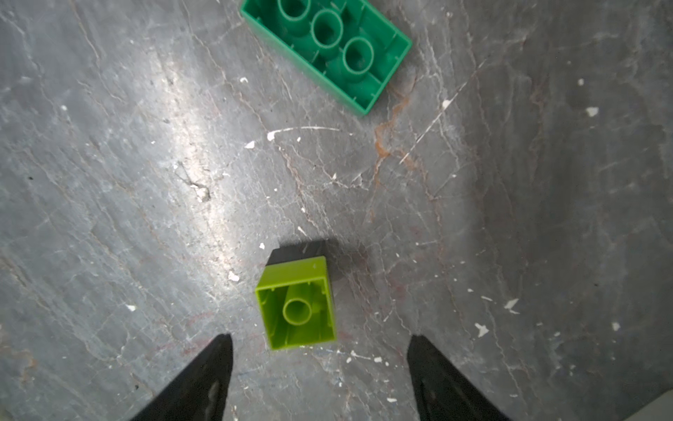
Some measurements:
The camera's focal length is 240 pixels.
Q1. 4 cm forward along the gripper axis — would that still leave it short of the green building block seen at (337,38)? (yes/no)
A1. Yes

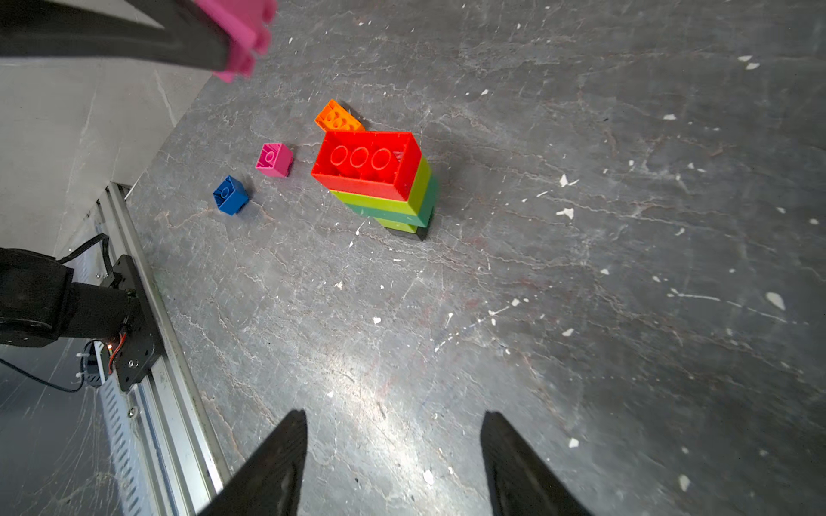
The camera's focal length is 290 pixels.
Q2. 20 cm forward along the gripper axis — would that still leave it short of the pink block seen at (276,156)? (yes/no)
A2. Yes

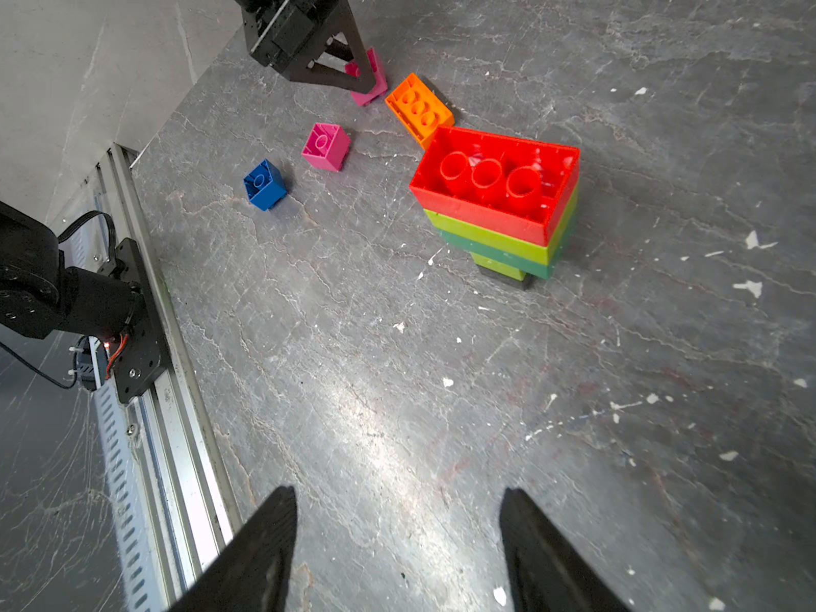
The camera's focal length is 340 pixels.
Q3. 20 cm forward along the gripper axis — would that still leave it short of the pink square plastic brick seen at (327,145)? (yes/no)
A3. Yes

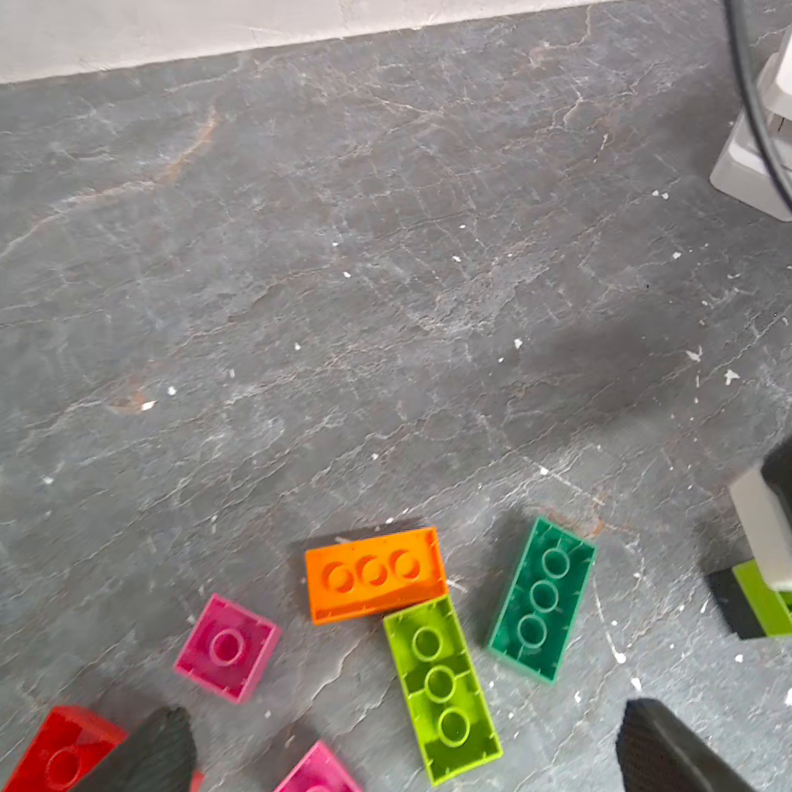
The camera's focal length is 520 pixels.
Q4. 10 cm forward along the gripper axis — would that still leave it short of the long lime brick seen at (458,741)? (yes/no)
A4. No

